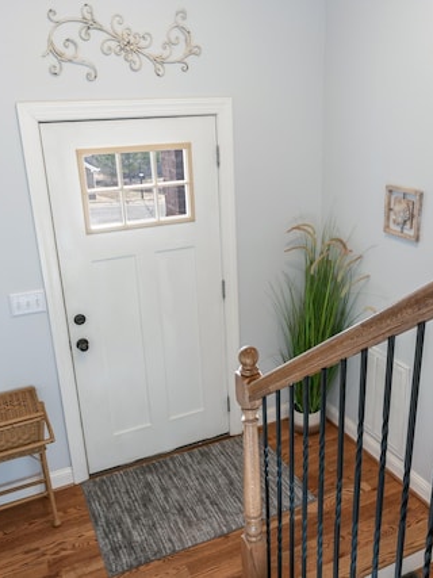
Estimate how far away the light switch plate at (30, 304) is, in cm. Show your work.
Opposite edges: (10, 305), (45, 299)
Physical size ≈ 18.4 cm
Size in the image = √((45 − 10)² + (305 − 299)²) = 36 px
Focal length ≈ 560 px
Depth = focal length × physical size ÷ size in the image = 560 × 18.4 ÷ 36 = 286.2 cm
